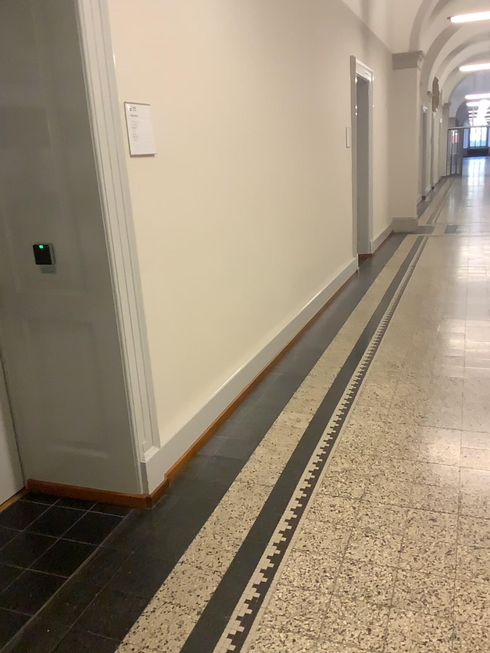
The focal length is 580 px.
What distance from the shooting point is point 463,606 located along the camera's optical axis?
1.95 m

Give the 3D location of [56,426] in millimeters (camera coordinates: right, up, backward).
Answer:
(-875, -465, -2698)

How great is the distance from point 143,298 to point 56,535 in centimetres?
107

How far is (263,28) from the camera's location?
13.1ft

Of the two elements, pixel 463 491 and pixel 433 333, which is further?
pixel 433 333

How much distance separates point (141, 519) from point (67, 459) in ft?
1.61

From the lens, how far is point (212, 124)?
3.23m

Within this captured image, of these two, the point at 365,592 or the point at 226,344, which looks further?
the point at 226,344

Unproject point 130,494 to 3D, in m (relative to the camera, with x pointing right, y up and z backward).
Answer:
(-0.52, -0.77, -2.65)

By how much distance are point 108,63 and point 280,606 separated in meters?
2.09

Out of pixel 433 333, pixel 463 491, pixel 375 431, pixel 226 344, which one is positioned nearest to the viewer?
pixel 463 491

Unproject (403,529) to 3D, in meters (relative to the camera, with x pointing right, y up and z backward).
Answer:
(0.64, -0.82, -2.35)

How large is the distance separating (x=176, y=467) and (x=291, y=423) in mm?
765

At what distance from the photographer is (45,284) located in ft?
8.15

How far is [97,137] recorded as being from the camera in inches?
88.2

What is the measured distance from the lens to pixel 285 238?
460cm

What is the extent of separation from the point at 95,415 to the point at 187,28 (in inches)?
77.3

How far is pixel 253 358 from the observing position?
4.03 m

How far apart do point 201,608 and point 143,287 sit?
4.37 feet

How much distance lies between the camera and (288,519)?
246 cm

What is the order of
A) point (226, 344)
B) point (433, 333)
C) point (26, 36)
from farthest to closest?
point (433, 333) > point (226, 344) > point (26, 36)

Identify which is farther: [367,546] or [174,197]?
[174,197]

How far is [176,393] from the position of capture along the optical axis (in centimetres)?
298
